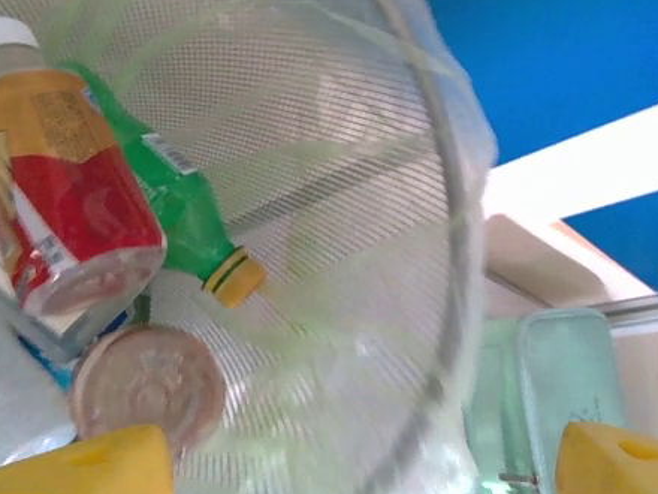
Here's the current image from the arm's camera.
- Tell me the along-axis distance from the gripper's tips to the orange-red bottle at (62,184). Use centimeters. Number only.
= 14.7
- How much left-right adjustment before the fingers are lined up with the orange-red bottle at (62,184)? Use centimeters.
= 11.8 left
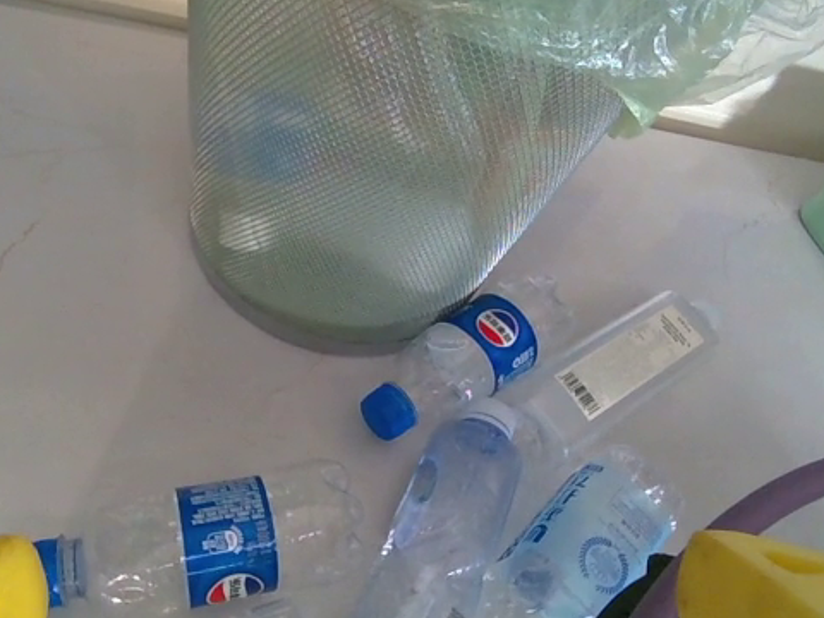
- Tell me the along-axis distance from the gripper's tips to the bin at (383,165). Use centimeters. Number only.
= 22.3
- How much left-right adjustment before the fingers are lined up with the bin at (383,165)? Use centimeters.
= 1.2 right
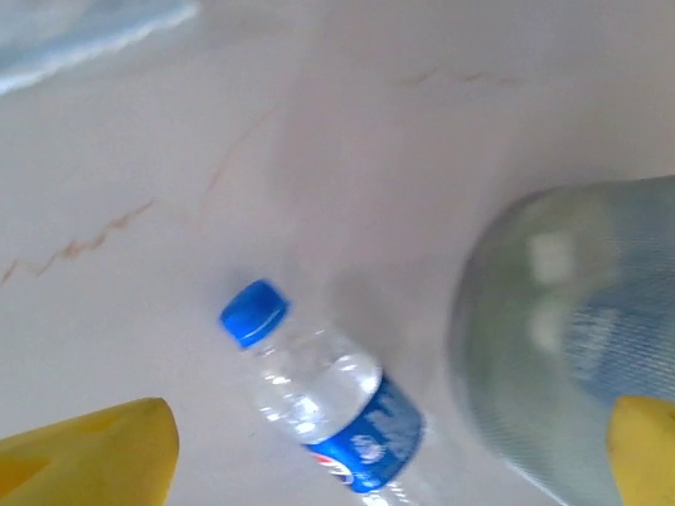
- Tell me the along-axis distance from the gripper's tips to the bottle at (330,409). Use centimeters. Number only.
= 10.3
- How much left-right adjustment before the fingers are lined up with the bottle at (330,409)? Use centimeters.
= 2.6 left
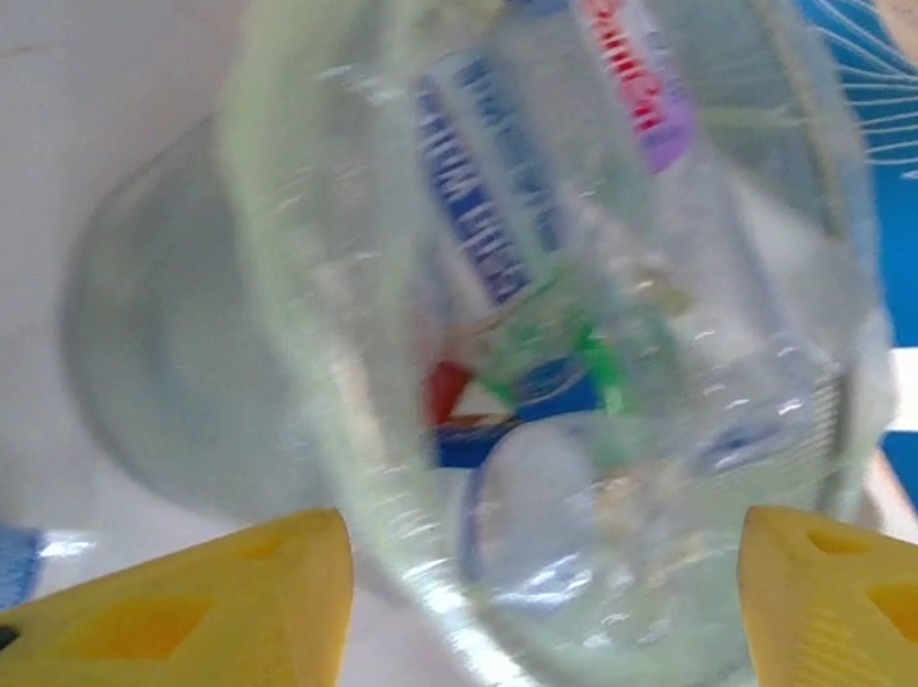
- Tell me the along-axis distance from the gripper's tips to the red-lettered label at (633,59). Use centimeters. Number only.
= 15.7
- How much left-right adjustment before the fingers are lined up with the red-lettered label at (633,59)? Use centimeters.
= 2.7 right
